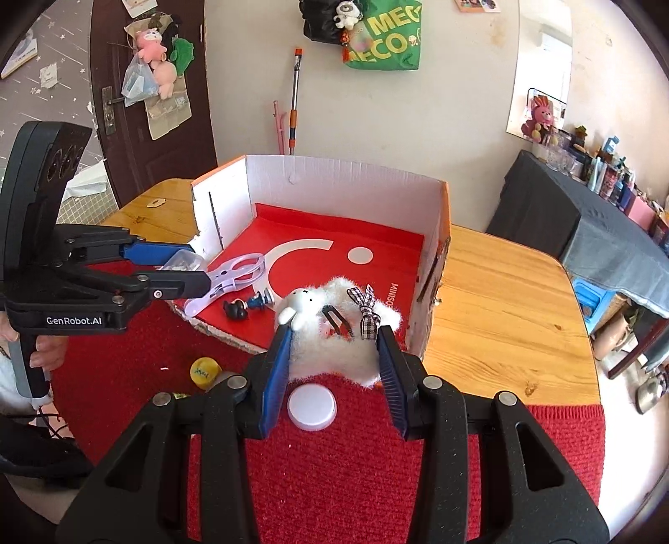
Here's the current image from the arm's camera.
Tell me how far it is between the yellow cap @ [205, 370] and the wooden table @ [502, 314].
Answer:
Approximately 33.1 centimeters
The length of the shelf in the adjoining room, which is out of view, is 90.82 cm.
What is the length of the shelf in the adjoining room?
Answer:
90.82 cm
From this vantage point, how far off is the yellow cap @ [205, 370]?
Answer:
Approximately 19.9 centimeters
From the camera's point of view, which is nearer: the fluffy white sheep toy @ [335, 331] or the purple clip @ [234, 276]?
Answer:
The fluffy white sheep toy
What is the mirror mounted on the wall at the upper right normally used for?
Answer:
It is normally used for viewing one's own reflection.
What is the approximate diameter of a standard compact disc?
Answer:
About 12 centimetres
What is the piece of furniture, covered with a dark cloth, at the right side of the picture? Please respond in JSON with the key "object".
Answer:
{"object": "table"}
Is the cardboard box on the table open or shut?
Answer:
Open
